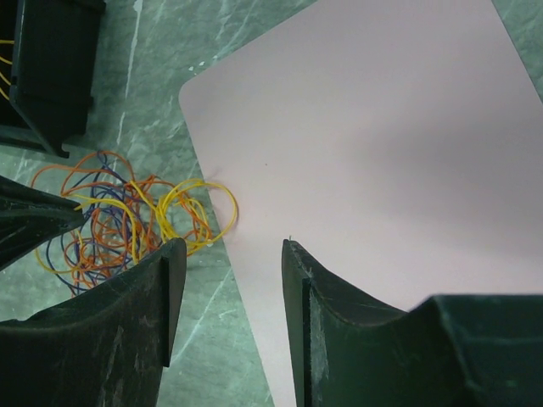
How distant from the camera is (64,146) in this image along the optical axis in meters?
0.364

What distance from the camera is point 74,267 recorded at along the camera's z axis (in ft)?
1.164

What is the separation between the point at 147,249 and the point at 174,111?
12.2 cm

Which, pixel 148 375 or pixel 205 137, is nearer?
pixel 148 375

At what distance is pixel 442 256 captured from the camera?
228mm

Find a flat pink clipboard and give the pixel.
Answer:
(390, 153)

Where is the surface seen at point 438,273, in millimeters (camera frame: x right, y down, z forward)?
(100, 42, 229)

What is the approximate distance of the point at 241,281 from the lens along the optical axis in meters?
0.281

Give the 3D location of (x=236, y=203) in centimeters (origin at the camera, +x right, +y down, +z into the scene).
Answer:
(-2.8, 0.0, 28.3)

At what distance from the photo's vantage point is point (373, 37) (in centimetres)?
24.5

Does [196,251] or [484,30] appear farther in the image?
[196,251]

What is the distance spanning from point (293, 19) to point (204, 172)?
0.132 metres

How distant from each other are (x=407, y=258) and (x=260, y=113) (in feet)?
0.469

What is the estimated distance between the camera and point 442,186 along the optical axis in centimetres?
22.9

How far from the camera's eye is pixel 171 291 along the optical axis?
0.383ft

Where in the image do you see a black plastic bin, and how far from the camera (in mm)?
(55, 72), 306 mm

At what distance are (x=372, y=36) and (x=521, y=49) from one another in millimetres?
84

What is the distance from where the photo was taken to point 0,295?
0.408 meters

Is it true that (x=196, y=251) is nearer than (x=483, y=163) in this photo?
No
